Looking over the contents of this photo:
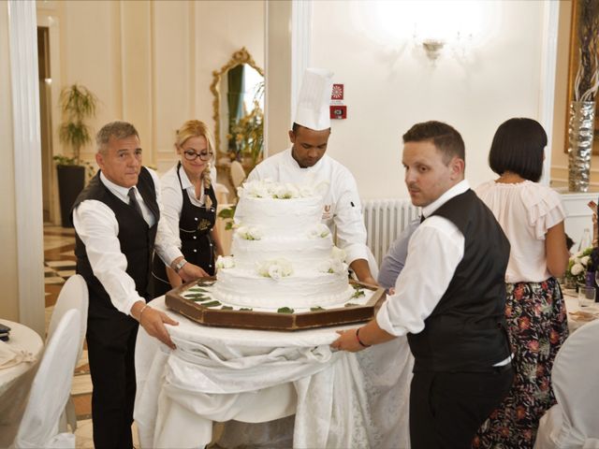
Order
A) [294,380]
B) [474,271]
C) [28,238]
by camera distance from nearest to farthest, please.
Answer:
[474,271]
[294,380]
[28,238]

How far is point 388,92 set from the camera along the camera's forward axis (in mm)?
5652

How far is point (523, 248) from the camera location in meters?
3.16

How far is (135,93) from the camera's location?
11094 mm

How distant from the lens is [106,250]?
9.76ft

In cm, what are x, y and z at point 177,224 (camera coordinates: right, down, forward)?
(-67, 0, 400)

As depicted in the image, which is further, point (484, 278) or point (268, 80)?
point (268, 80)

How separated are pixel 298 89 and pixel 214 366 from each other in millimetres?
2952

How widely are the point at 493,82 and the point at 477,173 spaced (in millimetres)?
760

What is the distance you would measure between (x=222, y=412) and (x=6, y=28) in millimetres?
2849

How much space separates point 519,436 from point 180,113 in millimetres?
8731

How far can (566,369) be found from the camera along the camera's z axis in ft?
8.54

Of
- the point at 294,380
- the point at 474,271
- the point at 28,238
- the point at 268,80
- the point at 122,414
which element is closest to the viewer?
the point at 474,271

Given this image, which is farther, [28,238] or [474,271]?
[28,238]

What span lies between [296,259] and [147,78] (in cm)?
870

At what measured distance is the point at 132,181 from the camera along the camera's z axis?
3146mm

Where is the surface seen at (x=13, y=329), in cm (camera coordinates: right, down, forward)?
(-118, 44, 301)

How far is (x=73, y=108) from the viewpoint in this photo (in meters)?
10.8

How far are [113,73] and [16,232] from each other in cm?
719

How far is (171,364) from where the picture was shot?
2.71 m

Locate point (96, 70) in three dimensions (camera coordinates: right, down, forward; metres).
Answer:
(-3.08, -2.34, 11.05)

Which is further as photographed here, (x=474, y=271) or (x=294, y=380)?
(x=294, y=380)

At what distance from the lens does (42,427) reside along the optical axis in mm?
2414
